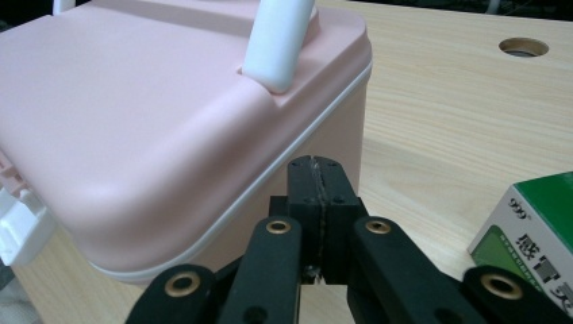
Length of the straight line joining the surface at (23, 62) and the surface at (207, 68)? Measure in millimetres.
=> 94
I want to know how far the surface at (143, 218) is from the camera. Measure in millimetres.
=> 81
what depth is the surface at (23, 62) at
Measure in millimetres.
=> 135
